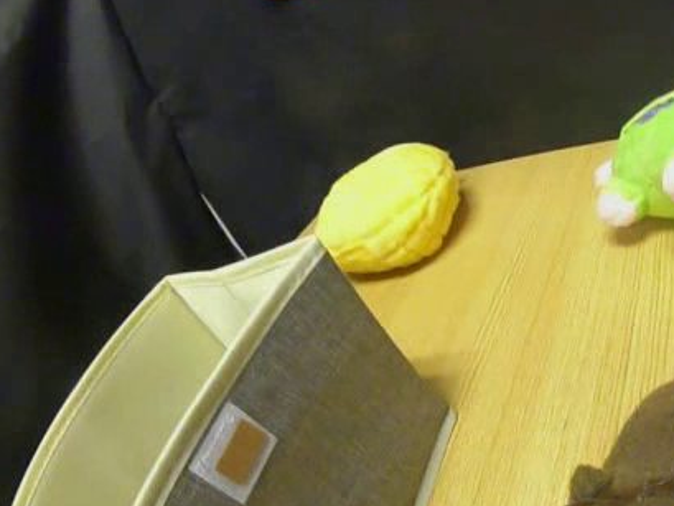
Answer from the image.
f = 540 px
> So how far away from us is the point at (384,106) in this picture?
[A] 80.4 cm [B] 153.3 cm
[A]
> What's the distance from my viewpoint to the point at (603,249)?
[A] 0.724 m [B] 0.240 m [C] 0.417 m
[C]
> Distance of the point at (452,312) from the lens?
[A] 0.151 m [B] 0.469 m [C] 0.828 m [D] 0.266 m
[B]
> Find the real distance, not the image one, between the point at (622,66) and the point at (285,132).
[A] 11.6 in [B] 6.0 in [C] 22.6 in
[C]
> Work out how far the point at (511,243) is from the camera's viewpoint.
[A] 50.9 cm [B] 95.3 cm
[A]
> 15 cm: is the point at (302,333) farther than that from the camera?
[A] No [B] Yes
[B]
